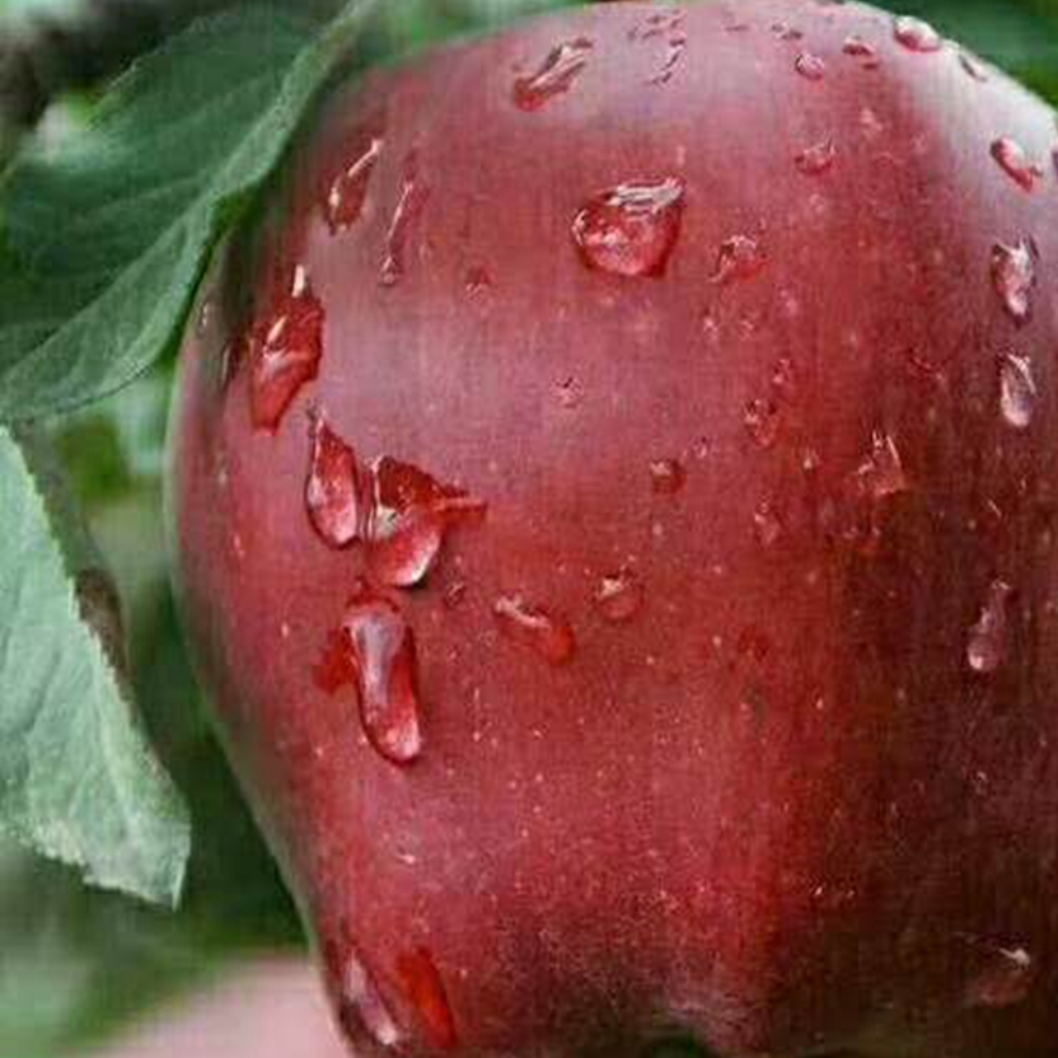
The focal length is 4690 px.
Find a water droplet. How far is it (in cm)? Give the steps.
Pixel: (377, 673)
Edges: (359, 590), (402, 764)
Apparent size = √((402 − 359)² + (764 − 590)²) = 179 px
True size ≈ 1.1 cm
Distance = focal length × true size ÷ apparent size = 4690 × 1.1 ÷ 179 = 28.8 cm
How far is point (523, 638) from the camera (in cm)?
29.5
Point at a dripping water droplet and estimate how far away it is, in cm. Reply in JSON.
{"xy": [631, 228], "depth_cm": 29.7}
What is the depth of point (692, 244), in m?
0.30
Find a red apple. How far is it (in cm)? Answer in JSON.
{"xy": [711, 603], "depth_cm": 29.2}
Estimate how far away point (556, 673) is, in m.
0.29
